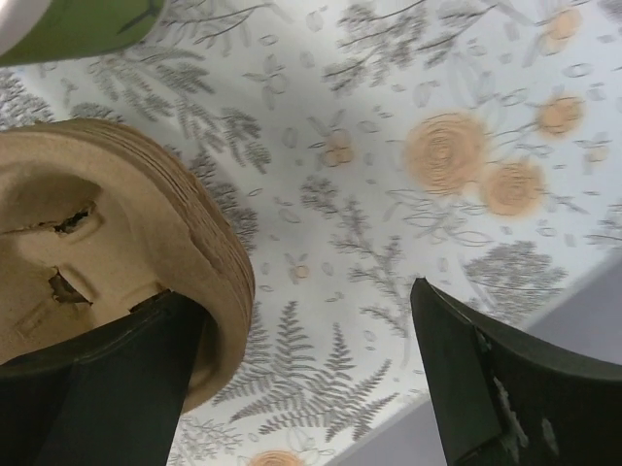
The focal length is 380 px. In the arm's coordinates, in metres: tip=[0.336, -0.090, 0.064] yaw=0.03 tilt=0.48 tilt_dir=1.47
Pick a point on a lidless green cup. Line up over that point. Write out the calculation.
Lidless green cup: at (42, 31)
Going straight down, the gripper lands at: (302, 235)
Gap right in the picture ≈ -0.055 m
Gap up in the picture ≈ 0.085 m
Picture right, in the arm's axes = (cos(yaw), sin(yaw)) = (cos(0.03), sin(0.03)) = (1.000, 0.030)
Picture up, in the arm's axes = (-sin(yaw), cos(yaw)) = (-0.030, 1.000)
Move = gap right × picture right + gap up × picture up = -0.055 × (1.000, 0.030) + 0.085 × (-0.030, 1.000) = (-0.058, 0.083) m
New position = tip + move = (0.336, -0.090) + (-0.058, 0.083) = (0.278, -0.007) m
Length of the move = √((-0.058)² + 0.083²) = 0.101 m
Already lined up (within 0.02 m)? 0.101 ≥ 0.02, so no
